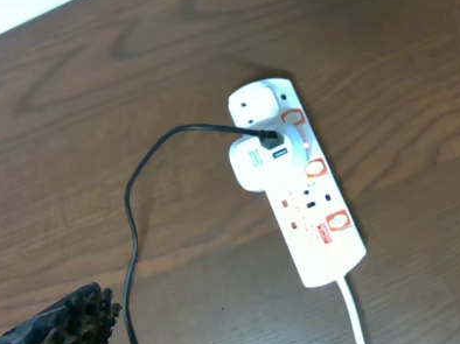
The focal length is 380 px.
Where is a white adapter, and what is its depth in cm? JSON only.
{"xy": [280, 166], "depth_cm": 33.5}
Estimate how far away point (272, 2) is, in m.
0.424
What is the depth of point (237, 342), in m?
0.373
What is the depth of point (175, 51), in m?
0.432
